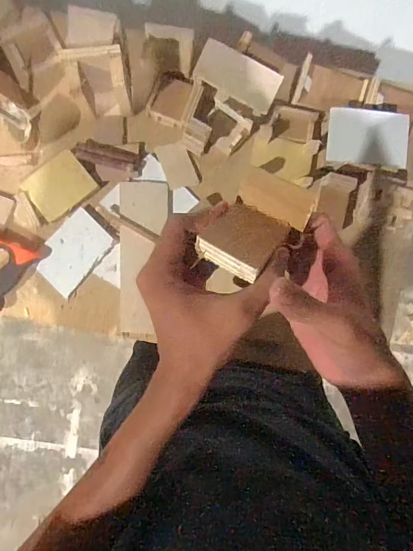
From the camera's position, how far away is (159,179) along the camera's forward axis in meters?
0.65

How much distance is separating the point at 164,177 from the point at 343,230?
32.1 centimetres

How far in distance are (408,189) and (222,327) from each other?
0.52 meters

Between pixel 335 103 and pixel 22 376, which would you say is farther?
pixel 22 376

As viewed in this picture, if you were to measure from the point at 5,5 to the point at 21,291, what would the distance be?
46.0 centimetres

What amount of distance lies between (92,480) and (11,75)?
25.18 inches

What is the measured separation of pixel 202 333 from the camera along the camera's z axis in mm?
281

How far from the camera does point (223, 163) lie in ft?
2.15

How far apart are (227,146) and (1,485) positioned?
1493mm

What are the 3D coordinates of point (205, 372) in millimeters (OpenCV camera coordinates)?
(-1, 72, 286)

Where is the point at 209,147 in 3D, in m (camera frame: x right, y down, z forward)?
(0.006, -0.216, 0.650)

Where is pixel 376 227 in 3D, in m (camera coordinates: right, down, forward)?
(0.293, -0.082, 0.661)

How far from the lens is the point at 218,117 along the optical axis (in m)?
0.64

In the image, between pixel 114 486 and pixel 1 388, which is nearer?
pixel 114 486

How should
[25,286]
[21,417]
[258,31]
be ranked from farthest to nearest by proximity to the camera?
[21,417]
[258,31]
[25,286]

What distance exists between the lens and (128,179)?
2.119 feet

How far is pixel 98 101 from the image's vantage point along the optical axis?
64.5cm

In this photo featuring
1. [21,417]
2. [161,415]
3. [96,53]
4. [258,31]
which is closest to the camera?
[161,415]

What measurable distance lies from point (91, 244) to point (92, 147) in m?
0.16

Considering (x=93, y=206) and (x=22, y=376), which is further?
(x=22, y=376)

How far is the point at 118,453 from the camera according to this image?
0.995 ft

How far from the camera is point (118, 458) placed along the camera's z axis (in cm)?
30.2

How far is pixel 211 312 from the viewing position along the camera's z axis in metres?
0.28
